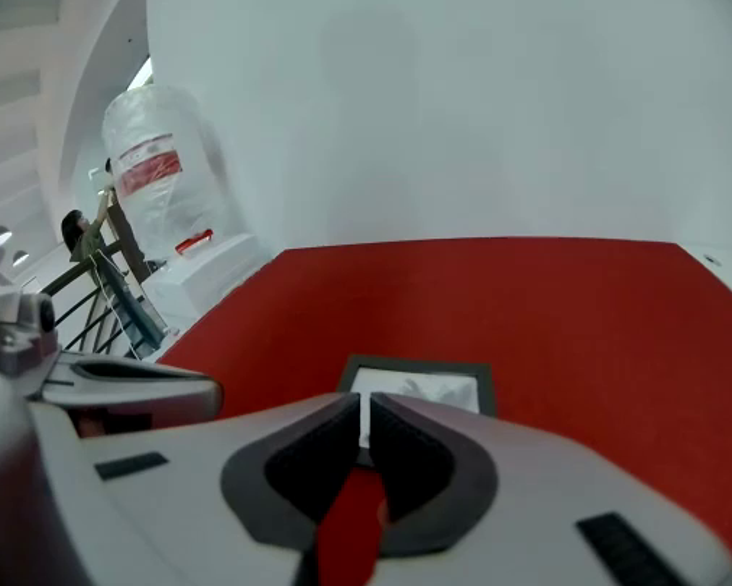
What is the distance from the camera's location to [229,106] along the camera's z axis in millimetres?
440

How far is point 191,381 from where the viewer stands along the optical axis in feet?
0.344

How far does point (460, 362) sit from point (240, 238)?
0.636m

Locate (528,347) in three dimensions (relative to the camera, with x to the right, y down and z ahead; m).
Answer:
(0.187, 0.064, 0.217)

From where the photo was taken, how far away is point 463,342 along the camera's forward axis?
24.8 cm

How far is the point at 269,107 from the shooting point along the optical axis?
430 mm

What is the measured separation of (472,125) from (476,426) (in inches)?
20.12

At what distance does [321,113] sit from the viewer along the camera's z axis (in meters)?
0.417

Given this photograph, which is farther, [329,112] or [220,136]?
[220,136]

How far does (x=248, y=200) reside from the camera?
60.5 cm

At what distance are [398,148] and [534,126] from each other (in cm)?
29.1

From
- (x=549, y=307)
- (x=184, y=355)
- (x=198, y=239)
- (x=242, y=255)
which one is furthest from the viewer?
(x=242, y=255)

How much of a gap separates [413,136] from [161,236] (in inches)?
25.23

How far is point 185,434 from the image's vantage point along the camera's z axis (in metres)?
0.050

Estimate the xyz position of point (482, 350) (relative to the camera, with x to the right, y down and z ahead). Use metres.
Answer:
(0.134, 0.067, 0.232)

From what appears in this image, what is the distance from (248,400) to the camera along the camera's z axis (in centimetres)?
23.0

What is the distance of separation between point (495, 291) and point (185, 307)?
649 mm

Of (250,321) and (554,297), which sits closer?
(554,297)

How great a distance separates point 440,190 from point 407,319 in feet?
1.055

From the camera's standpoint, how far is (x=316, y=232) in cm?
60.2

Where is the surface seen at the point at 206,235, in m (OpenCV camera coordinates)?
(-0.427, -0.153, 0.491)

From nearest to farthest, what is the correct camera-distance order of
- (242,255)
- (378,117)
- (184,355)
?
(184,355)
(378,117)
(242,255)

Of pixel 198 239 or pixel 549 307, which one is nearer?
pixel 549 307
